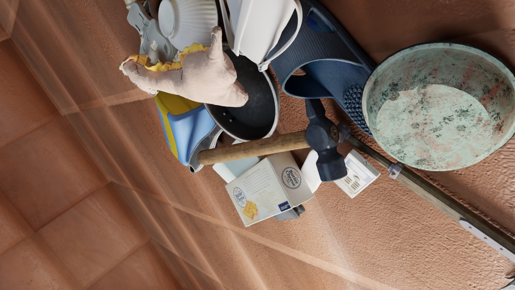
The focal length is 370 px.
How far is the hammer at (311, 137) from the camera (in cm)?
62.8
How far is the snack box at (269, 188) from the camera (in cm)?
74.8
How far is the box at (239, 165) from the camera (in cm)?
82.0
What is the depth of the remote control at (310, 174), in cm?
66.6
